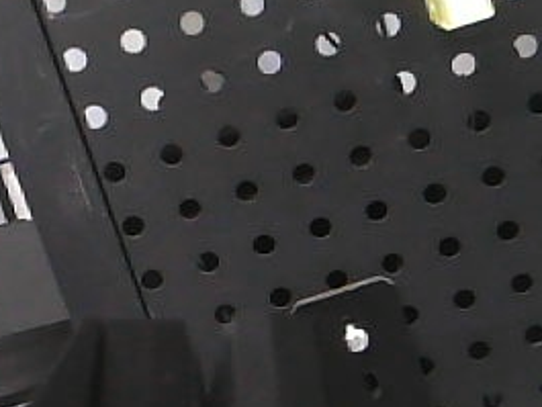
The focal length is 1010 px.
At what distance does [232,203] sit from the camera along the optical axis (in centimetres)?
26.8

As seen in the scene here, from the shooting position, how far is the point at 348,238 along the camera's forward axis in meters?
0.275

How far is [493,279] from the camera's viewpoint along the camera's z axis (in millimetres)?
282

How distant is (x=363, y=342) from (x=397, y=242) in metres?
0.029

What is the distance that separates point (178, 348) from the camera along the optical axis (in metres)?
0.104

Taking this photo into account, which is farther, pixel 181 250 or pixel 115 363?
pixel 181 250

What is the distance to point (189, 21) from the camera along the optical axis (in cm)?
24.9

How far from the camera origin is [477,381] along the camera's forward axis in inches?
11.48

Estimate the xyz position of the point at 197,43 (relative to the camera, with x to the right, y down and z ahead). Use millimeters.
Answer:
(-18, -40, 251)

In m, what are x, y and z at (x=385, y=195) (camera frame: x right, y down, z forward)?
(0.031, -0.002, 0.272)

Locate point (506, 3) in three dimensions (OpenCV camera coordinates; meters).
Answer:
(0.060, -0.051, 0.259)

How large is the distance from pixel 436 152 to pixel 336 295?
0.046 meters

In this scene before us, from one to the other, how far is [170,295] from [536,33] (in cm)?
11.8

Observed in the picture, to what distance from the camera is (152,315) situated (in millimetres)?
276

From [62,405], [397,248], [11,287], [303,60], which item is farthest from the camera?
[11,287]

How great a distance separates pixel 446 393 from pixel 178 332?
199mm

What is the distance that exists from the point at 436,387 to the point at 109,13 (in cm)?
13.9

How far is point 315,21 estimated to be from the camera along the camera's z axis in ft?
0.831

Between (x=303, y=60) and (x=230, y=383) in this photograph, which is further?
(x=303, y=60)

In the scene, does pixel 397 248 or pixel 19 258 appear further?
pixel 19 258

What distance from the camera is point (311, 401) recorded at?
0.311 ft

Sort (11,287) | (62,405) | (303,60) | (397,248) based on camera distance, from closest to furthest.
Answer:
(62,405)
(303,60)
(397,248)
(11,287)
